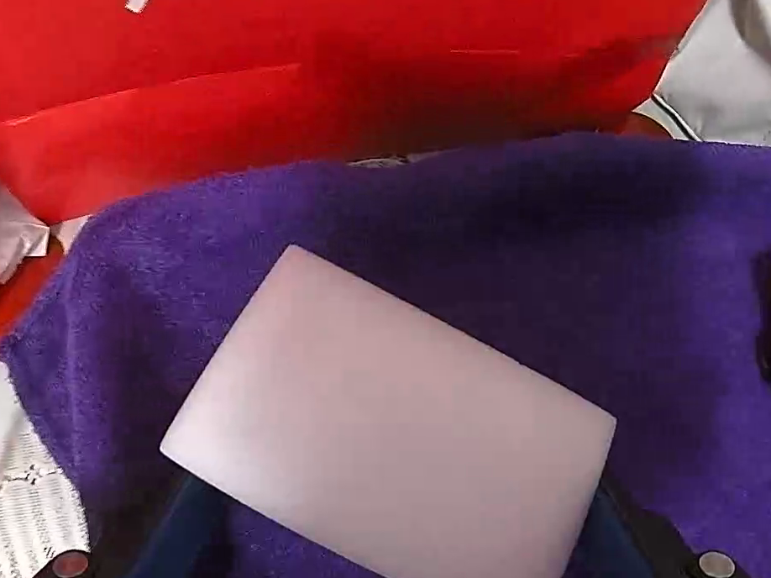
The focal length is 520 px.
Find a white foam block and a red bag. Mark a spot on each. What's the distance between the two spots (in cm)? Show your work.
White foam block: pixel (390, 435), depth ≈ 9.4 cm
Red bag: pixel (230, 16), depth ≈ 9.5 cm
Offset across the image ≈ 9.4 cm
Depth offset = 9.5 - 9.4 = 0.1 cm
Total distance = √(offset across the image² + depth offset²) = √(9.4² + 0.1²) = 9.4 cm
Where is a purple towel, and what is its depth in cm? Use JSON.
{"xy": [483, 260], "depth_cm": 14.1}
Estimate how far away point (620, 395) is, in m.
0.14
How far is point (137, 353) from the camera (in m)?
0.11
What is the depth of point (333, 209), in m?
0.12
